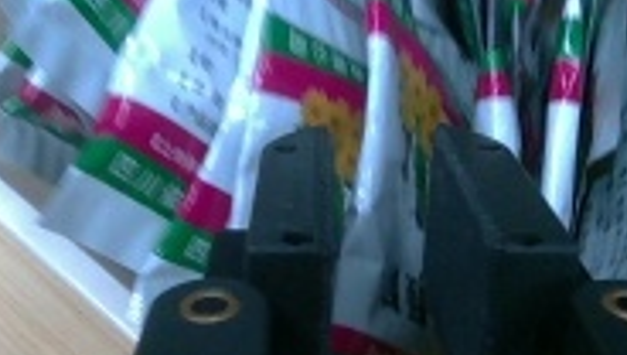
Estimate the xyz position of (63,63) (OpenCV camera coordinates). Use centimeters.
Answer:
(-3.9, -1.8, 11.3)

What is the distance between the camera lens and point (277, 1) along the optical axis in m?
0.13

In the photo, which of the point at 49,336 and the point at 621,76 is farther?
the point at 49,336

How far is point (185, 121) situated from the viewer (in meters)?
0.12

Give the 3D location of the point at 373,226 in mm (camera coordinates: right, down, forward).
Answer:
(7, 6, 89)

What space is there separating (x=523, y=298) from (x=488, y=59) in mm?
42

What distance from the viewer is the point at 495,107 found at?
0.09 m

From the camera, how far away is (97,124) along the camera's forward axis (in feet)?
0.38

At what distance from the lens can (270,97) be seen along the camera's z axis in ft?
0.40

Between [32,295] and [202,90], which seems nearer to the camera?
[202,90]

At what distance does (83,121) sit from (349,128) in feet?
0.14

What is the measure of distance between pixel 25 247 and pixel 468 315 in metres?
0.14

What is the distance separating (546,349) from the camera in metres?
0.07

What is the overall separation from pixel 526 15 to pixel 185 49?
2.15 inches

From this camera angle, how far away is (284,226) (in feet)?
0.25

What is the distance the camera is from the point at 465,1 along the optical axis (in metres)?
0.13

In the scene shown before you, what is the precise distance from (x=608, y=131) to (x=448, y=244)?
0.04m

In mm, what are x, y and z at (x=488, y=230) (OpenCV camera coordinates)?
(17, 5, 74)

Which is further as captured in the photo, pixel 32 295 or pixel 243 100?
pixel 32 295

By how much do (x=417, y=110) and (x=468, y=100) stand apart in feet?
0.06

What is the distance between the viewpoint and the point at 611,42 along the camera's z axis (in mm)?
117
